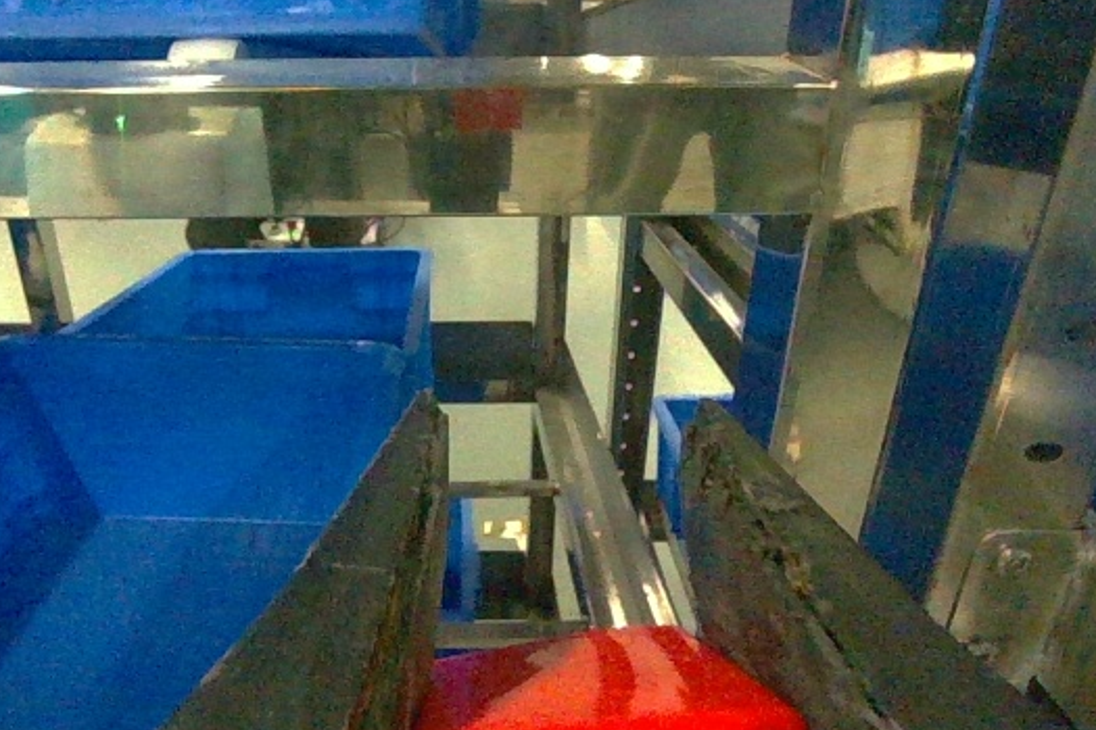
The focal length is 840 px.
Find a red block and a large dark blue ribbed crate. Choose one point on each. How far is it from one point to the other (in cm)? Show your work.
Red block: at (646, 680), depth ~ 7.2 cm
Large dark blue ribbed crate: at (349, 295), depth ~ 105.1 cm
Difference in the image plane ~ 14.8 cm
Depth difference = 105.1 - 7.2 = 97.9 cm
Distance = sqrt(difference in the image plane**2 + depth difference**2) = sqrt(14.8**2 + 97.9**2) = 99.0 cm
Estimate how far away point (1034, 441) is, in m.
0.301
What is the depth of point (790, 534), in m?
0.074
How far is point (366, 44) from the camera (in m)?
0.284
